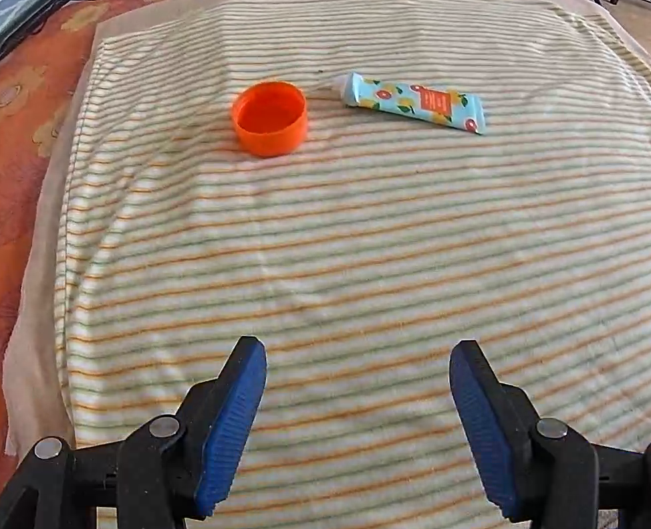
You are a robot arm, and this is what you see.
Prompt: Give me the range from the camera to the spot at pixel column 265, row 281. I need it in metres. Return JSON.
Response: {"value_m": 0.207}

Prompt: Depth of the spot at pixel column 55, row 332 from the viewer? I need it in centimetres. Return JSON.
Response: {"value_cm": 19.0}

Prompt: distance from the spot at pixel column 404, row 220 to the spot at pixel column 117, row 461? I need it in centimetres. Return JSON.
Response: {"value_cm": 19.0}

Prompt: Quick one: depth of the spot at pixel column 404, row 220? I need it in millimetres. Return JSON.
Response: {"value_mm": 225}

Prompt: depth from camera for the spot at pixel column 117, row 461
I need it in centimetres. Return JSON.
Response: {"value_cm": 6.7}

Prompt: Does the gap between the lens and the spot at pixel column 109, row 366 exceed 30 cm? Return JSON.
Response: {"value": false}

